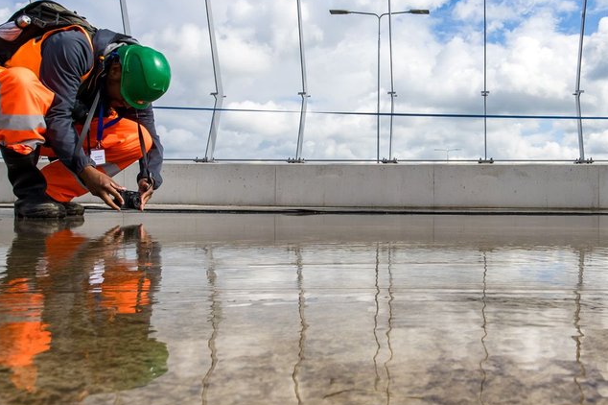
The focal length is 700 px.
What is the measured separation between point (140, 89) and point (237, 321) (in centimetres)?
440

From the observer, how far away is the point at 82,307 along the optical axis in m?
2.15

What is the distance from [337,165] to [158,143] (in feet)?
19.6

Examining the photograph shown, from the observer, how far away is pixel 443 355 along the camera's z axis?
1.46 metres

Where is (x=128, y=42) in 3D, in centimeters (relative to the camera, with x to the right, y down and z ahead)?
(-147, -137, 639)

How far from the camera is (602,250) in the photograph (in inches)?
151

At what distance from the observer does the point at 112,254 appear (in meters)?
3.78

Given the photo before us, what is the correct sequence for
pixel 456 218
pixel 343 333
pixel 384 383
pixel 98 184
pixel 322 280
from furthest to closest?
1. pixel 456 218
2. pixel 98 184
3. pixel 322 280
4. pixel 343 333
5. pixel 384 383

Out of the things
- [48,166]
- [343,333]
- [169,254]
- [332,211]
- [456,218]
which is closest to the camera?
[343,333]

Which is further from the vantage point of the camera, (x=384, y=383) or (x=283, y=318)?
(x=283, y=318)

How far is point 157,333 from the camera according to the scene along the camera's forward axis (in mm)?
1767

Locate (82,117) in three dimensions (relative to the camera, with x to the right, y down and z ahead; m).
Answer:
(-1.81, -0.71, 6.32)

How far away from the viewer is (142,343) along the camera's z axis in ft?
5.43

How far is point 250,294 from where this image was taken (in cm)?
239

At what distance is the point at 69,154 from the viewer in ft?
18.8

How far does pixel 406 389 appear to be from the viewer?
4.01 ft

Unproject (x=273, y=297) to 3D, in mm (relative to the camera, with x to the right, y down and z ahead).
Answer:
(-88, 305, 2295)

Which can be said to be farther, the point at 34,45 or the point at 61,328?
the point at 34,45

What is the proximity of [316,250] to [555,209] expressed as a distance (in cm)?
775

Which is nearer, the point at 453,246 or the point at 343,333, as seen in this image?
the point at 343,333

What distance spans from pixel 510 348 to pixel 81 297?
4.59 feet

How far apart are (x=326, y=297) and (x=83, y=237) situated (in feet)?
10.4

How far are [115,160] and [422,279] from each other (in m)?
4.73
